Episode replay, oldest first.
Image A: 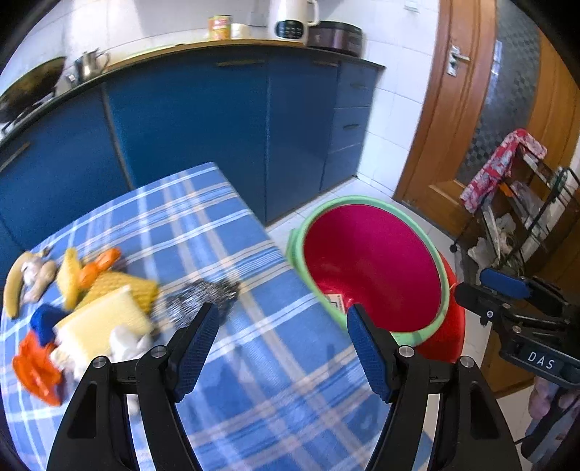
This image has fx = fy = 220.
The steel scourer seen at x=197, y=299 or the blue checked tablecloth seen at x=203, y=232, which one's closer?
the steel scourer

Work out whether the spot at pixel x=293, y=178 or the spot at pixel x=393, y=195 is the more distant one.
the spot at pixel x=393, y=195

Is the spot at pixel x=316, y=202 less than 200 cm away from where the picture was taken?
yes

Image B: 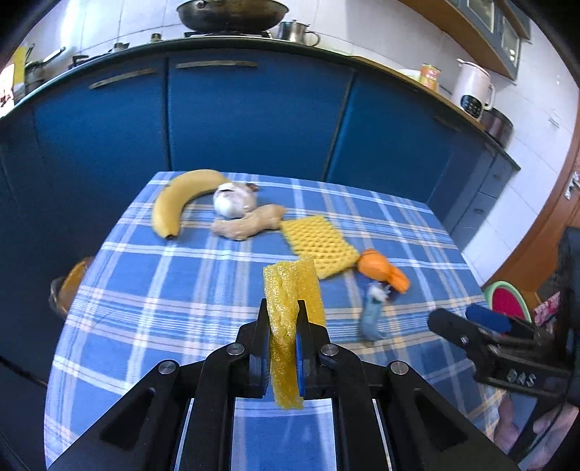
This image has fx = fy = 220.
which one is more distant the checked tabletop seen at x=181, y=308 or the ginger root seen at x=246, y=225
the ginger root

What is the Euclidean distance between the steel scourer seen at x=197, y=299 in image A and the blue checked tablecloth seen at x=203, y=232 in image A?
12.4 cm

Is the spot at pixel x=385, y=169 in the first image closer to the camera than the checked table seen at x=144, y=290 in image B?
no

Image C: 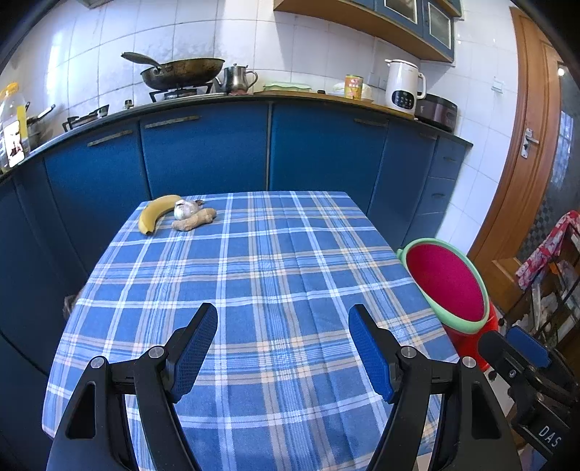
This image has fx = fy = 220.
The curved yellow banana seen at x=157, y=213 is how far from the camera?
41.7 cm

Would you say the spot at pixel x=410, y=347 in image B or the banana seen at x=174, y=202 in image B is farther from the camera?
the banana seen at x=174, y=202 in image B

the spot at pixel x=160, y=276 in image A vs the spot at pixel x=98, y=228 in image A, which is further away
the spot at pixel x=98, y=228 in image A

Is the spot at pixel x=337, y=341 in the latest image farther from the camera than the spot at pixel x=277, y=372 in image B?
yes

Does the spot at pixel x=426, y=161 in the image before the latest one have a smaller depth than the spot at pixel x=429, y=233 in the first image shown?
yes

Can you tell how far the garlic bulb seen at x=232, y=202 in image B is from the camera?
25.9 cm

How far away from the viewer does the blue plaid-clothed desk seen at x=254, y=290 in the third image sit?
29.6 cm

